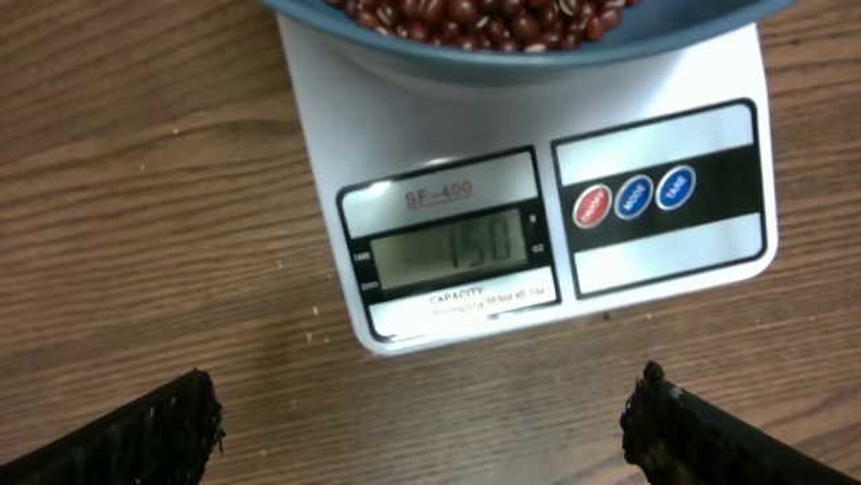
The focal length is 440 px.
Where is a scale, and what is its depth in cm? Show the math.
Pixel: (458, 135)
Opposite edges: (318, 190), (766, 98)
Apparent size = sqrt((766 - 318)^2 + (190 - 98)^2) = 457 px
Physical size ≈ 15.2 cm
Distance = focal length * physical size / apparent size = 440 * 15.2 / 457 = 14.6 cm
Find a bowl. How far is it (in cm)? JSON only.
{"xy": [538, 58], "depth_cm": 6.4}
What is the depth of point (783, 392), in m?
0.17
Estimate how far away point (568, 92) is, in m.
0.14
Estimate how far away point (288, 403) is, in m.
0.17
